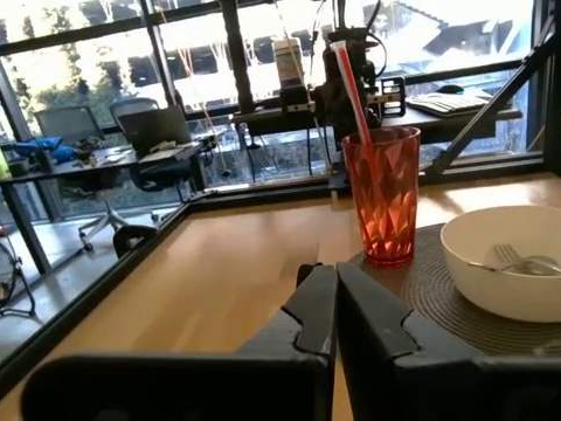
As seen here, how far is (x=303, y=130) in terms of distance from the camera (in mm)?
1107

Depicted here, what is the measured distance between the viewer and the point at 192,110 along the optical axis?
3.453m

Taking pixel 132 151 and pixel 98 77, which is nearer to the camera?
pixel 132 151

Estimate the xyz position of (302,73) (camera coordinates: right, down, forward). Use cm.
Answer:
(8.0, -50.0, 137.9)

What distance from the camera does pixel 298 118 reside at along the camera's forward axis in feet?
3.649

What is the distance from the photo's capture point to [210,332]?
1.372 feet

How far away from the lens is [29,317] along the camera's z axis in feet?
7.668

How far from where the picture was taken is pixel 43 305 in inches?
96.18

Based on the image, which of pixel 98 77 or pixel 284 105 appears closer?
pixel 284 105

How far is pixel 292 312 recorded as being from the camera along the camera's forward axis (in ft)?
0.239

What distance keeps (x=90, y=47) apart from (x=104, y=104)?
19.03 inches

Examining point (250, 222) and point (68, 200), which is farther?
point (68, 200)

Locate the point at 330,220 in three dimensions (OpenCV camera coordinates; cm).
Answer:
(8.9, 1.8, 67.1)

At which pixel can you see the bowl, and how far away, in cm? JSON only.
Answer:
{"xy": [537, 281], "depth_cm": 29.2}

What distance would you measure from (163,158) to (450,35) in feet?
8.292

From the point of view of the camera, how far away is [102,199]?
354.0 cm

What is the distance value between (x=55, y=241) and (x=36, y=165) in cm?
133.2

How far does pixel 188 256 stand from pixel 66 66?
356.8 centimetres
